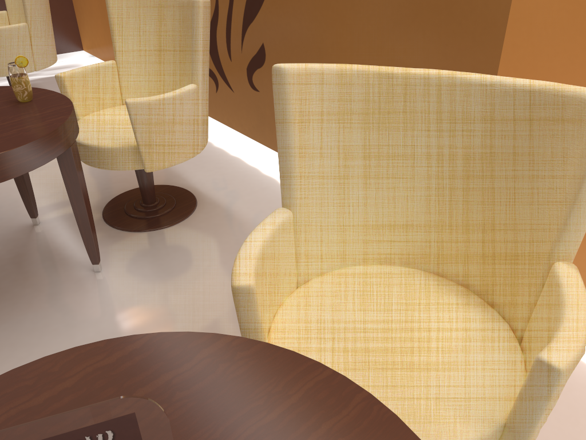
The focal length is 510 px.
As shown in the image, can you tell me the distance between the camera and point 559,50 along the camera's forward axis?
1539mm

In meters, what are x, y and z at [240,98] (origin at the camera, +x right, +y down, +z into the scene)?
(-0.32, -0.74, 3.09)

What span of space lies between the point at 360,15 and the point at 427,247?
119cm

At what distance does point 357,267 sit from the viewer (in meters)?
1.41

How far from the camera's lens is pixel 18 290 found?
2.07 meters

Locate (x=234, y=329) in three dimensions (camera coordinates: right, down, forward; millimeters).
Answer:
(-215, 402, 1863)

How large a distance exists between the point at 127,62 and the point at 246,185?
0.88 m

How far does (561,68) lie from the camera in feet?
5.09

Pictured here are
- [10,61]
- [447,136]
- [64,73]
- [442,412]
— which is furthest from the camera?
[10,61]

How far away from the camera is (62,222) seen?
252 cm

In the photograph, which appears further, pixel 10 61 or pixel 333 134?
pixel 10 61

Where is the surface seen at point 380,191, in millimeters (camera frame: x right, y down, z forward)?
(230, -76, 1329)

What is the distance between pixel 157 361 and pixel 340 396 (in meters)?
0.31

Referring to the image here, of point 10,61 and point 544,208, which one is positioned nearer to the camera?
point 544,208

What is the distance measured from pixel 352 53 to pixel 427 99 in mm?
1107

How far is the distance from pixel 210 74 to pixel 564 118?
261 centimetres

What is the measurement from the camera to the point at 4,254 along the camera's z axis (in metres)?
2.30

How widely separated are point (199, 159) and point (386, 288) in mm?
2062

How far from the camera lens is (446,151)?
125 centimetres

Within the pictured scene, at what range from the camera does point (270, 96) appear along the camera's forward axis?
2835 millimetres

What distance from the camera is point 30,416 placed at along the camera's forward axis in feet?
2.46

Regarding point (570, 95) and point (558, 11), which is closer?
point (570, 95)

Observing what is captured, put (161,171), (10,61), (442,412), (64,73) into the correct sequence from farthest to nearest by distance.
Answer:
1. (10,61)
2. (161,171)
3. (64,73)
4. (442,412)
